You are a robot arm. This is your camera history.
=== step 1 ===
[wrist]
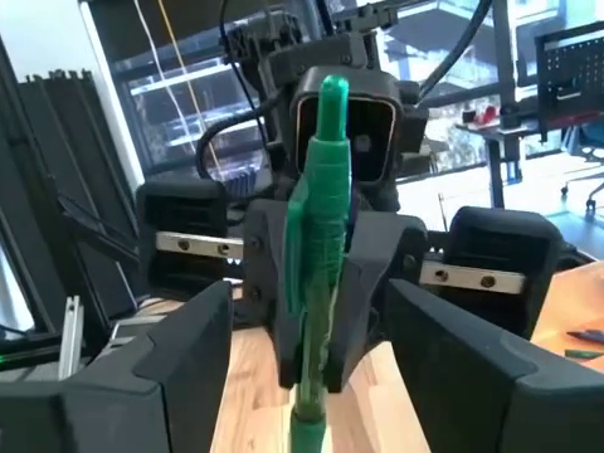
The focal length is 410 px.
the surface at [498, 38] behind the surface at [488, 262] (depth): 2.99 metres.
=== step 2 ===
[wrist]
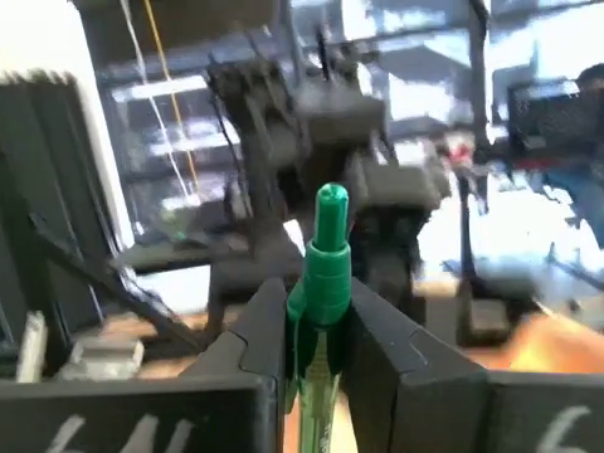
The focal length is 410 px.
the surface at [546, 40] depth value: 3.22 metres.
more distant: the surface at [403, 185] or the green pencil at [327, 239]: The surface at [403, 185].
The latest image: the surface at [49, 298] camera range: 0.59 metres.
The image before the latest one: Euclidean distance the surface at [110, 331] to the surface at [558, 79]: 2.13 metres.
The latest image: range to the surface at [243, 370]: 0.06 metres.
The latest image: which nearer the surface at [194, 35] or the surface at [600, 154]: The surface at [600, 154].
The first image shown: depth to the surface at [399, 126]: 0.18 metres.
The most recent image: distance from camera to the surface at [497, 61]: 3.29 metres.
